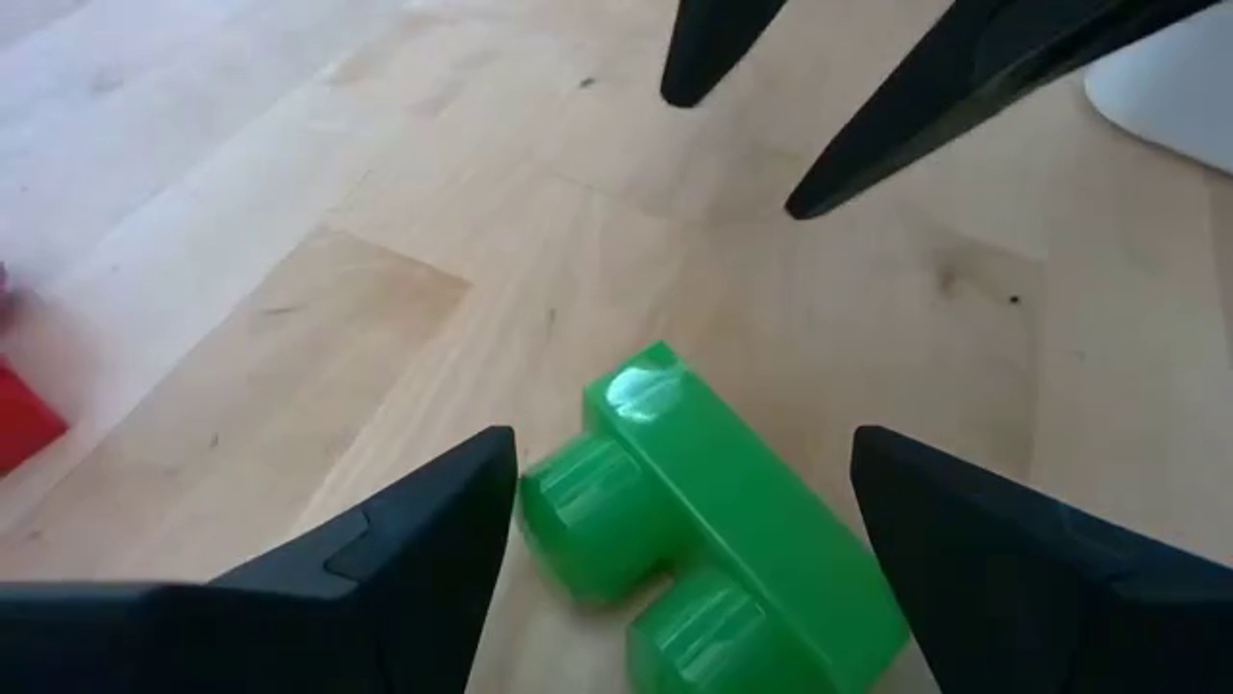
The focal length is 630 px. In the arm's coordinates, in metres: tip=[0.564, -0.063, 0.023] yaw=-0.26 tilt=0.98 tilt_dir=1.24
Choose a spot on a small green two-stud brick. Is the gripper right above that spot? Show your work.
Small green two-stud brick: at (717, 544)
Spot straight below the gripper: (679, 462)
Error right in the image ≈ 0.004 m
Error up in the image ≈ -0.018 m
Image right, in the arm's axes = (cos(yaw), sin(yaw)) = (cos(-0.26), sin(-0.26)) = (0.966, -0.257)
Image up, in the arm's axes = (-sin(yaw), cos(yaw)) = (0.257, 0.966)
Move = error right · image right + error up · image up = 0.004 · (0.966, -0.257) + (-0.018) · (0.257, 0.966) = (-0.001, -0.018) m
Goal = tip + move = (0.564, -0.063) + (-0.001, -0.018) = (0.563, -0.081) m
Length of the move = √((-0.001)² + (-0.018)²) = 0.018 m
Lined up (within 0.02 m)? 0.018 < 0.02, so yes
